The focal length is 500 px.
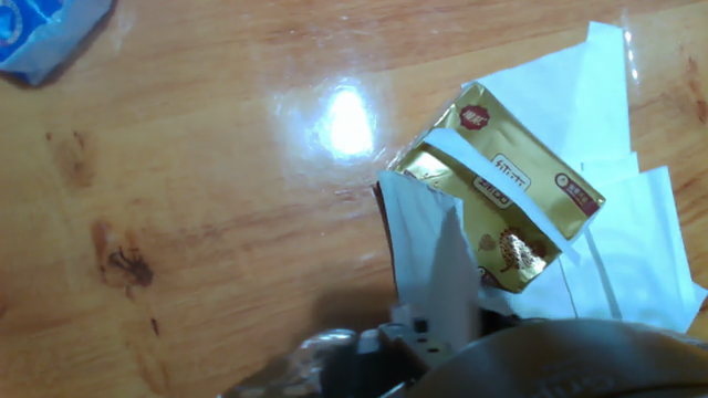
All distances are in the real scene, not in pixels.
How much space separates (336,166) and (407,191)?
7.1 centimetres

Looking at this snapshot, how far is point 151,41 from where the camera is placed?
352 mm

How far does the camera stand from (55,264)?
0.340 meters

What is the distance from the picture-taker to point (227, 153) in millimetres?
356

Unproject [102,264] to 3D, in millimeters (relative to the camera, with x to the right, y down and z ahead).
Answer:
(-177, 43, 344)

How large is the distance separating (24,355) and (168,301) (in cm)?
9.9

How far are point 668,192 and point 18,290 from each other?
47.5 cm

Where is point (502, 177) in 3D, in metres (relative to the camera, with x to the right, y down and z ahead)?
(0.086, -0.015, 0.305)

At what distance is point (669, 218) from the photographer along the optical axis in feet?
1.266

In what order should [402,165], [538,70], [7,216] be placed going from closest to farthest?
1. [402,165]
2. [7,216]
3. [538,70]

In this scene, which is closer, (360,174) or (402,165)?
(402,165)

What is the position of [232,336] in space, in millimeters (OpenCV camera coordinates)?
(-90, 94, 352)

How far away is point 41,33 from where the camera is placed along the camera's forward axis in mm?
317

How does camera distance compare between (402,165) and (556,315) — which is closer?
(402,165)

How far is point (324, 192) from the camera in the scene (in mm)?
363

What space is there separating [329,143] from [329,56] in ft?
0.207

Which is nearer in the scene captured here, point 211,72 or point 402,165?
point 402,165

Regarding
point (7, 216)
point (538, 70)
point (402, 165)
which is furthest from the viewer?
point (538, 70)

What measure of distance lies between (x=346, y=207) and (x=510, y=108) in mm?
144

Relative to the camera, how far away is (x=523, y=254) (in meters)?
0.319

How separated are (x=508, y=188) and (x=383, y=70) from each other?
13.3 centimetres

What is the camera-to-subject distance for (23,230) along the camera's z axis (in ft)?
1.110

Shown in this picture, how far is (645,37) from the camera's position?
39.4 centimetres
